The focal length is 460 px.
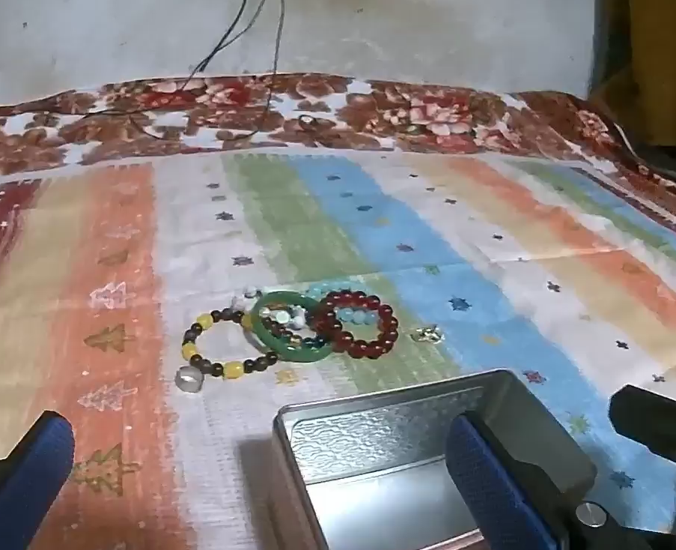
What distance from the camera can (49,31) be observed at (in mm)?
880

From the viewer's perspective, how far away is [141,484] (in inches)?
8.73

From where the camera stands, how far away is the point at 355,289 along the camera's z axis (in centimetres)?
44.8

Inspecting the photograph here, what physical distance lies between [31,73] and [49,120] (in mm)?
263

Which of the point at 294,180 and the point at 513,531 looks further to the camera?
the point at 294,180

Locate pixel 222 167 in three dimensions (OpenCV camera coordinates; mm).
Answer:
(-181, -174, 709)

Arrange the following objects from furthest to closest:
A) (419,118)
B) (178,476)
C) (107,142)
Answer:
(419,118) > (107,142) > (178,476)

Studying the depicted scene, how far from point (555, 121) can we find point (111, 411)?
53.68 inches

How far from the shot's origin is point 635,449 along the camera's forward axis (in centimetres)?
28.6

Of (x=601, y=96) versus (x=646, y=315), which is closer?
(x=646, y=315)

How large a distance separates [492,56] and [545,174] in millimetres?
573

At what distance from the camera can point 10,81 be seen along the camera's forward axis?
0.90m

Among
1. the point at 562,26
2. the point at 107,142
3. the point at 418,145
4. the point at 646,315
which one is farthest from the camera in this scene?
the point at 562,26

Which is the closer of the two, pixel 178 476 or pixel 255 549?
pixel 255 549

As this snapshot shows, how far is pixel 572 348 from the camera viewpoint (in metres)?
0.40

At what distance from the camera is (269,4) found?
3.393ft

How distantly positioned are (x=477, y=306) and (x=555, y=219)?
1.158 feet

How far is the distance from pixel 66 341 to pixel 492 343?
1.199ft

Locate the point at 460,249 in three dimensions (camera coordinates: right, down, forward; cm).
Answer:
(15.1, -3.1, 54.8)

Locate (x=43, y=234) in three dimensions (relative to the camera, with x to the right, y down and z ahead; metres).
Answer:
(-0.353, -0.052, 0.472)

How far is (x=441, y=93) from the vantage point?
113.9 cm

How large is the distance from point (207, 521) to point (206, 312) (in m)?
0.21

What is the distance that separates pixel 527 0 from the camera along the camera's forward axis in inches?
47.62
